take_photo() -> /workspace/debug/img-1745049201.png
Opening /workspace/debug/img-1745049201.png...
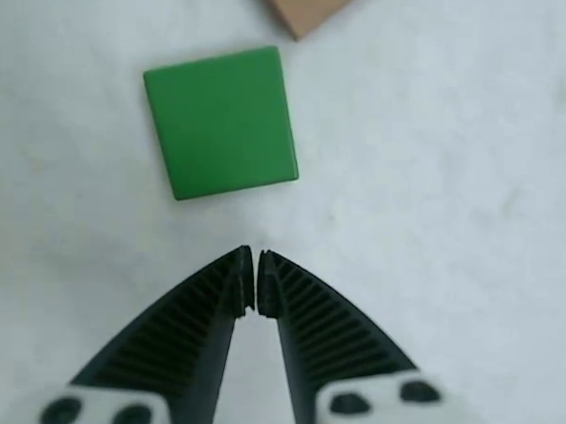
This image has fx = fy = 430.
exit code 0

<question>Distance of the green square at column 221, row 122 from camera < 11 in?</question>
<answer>yes</answer>
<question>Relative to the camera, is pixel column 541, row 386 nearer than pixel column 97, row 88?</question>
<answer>no</answer>
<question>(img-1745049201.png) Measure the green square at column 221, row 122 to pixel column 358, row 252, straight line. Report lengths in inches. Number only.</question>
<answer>2.3</answer>
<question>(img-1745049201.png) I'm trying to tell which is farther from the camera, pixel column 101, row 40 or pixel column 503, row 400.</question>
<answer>pixel column 503, row 400</answer>
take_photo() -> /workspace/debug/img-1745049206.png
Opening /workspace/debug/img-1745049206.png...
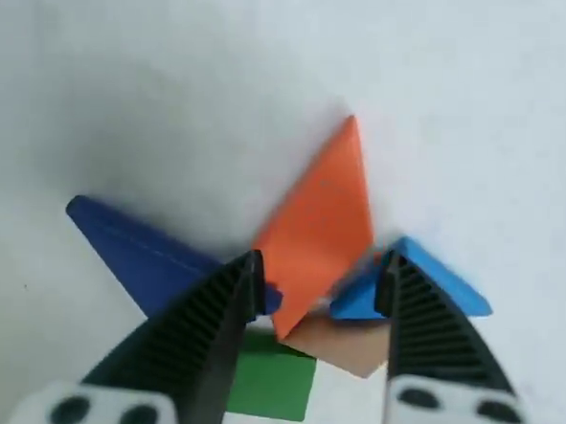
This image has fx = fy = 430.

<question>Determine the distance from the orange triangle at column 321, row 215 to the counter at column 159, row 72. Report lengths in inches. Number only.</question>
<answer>2.2</answer>
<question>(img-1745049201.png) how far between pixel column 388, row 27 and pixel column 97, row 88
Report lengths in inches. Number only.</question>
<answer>3.2</answer>
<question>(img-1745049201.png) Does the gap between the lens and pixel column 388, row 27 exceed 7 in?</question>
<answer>no</answer>
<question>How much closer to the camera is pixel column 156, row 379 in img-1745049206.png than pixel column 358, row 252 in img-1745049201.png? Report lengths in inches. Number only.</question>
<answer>2.0</answer>
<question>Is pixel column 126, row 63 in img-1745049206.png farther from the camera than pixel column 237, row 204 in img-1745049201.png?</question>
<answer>no</answer>
